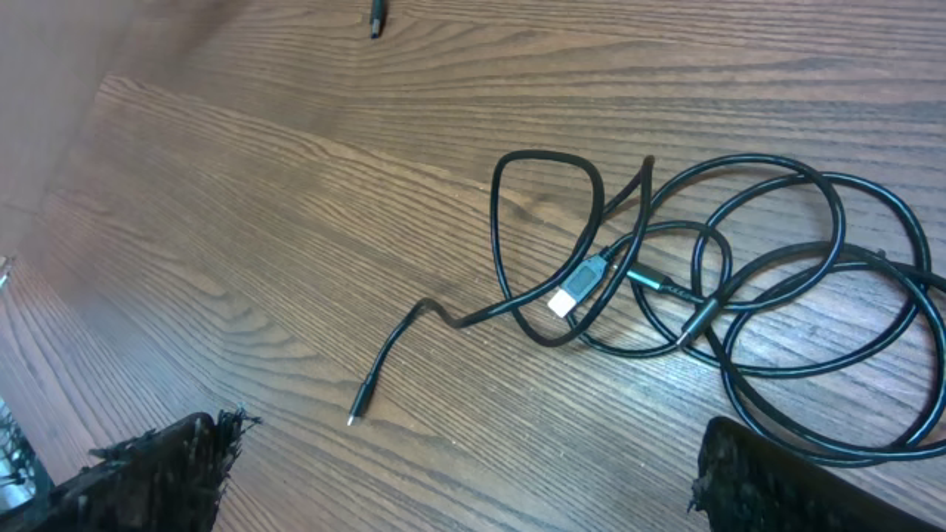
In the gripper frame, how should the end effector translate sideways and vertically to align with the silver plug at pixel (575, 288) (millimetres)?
60 mm right, 56 mm down
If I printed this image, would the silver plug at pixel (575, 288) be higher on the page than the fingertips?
yes
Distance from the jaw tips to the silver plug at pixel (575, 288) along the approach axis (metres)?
~0.173 m
